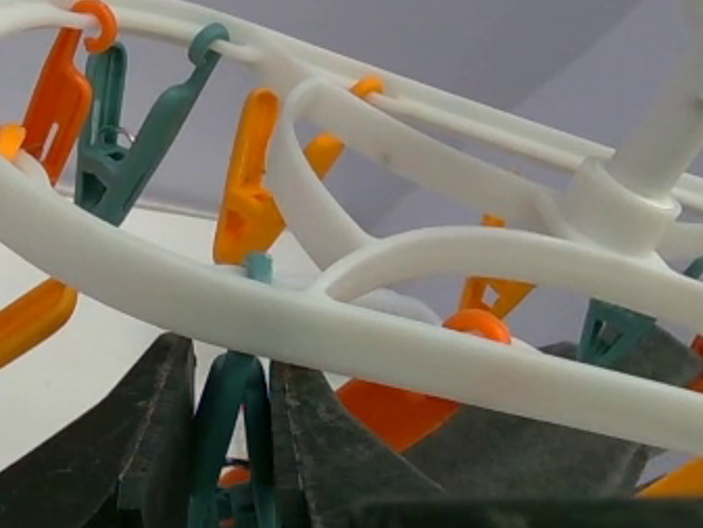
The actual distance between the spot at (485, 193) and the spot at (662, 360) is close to 59 mm.
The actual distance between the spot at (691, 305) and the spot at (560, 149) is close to 73 mm.
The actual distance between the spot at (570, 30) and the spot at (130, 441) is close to 806 mm.
